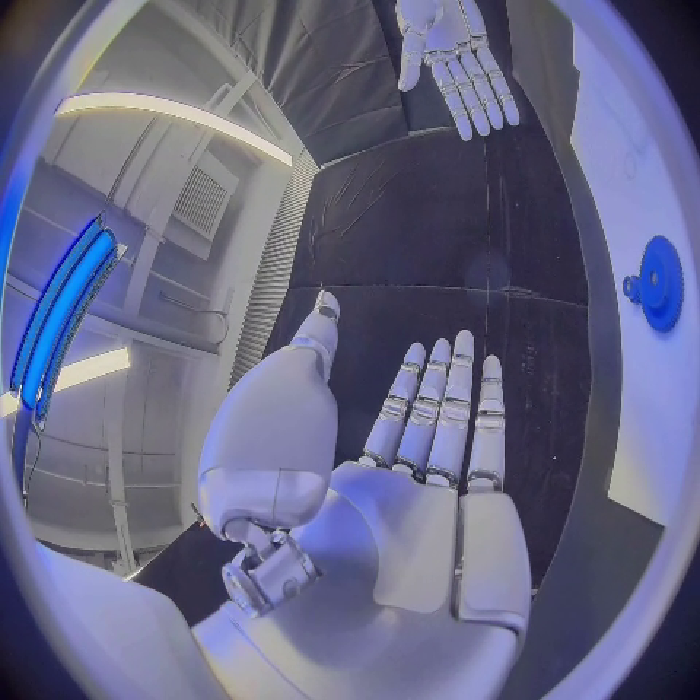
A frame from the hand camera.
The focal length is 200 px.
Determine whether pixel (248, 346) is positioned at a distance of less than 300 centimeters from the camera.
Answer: yes
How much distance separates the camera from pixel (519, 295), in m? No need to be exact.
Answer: Estimated at 0.55 meters.
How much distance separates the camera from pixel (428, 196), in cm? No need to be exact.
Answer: About 76 centimeters.
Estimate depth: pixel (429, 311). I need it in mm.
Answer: It's 693 millimeters away.
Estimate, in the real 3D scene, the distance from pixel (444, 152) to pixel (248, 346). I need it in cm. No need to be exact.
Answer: About 157 centimeters, straight-line.
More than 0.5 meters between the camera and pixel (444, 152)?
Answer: yes
